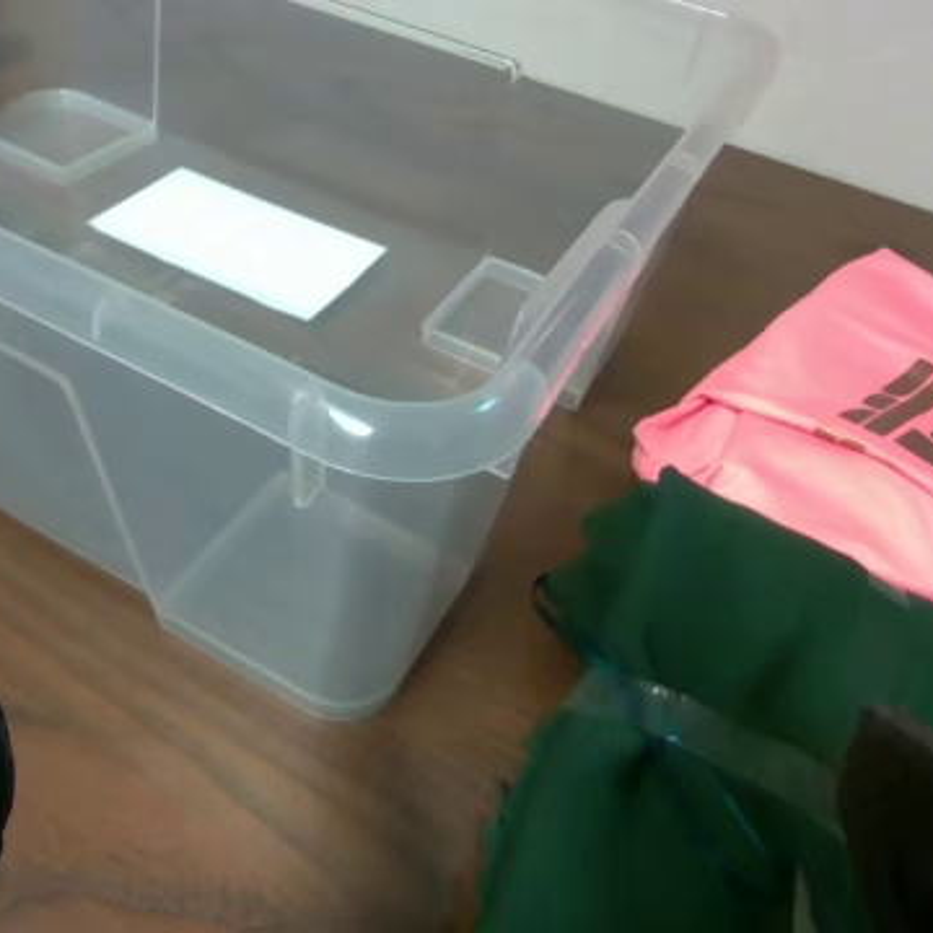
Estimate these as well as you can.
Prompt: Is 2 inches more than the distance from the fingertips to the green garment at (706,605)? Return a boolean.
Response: False

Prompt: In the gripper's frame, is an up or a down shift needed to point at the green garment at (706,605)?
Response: Down

